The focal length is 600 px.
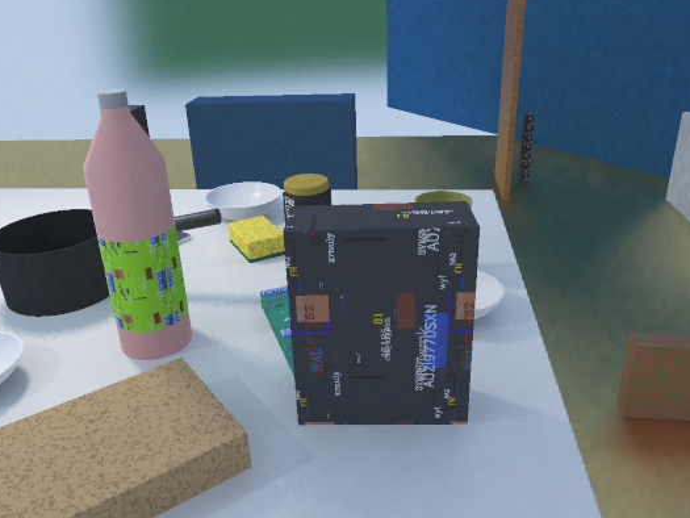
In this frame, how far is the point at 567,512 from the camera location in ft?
1.679

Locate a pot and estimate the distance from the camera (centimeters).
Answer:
(59, 270), 79.7 centimeters

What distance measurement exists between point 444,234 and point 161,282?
0.344 m

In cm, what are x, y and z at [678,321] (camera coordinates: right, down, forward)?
(131.0, 24.3, 244.6)

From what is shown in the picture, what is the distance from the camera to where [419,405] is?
59.8 centimetres

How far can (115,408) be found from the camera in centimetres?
57.7

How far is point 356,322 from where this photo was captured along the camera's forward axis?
55.8cm

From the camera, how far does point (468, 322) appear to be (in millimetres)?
557

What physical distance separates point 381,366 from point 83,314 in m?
0.464

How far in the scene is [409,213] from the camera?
0.547 m

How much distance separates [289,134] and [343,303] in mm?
2409

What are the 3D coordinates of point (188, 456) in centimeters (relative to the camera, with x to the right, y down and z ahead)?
(-13.4, 16.9, 51.7)

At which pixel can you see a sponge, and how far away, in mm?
(256, 238), 951 mm

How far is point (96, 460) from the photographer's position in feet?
1.688

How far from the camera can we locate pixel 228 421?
557mm

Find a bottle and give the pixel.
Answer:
[137,233]
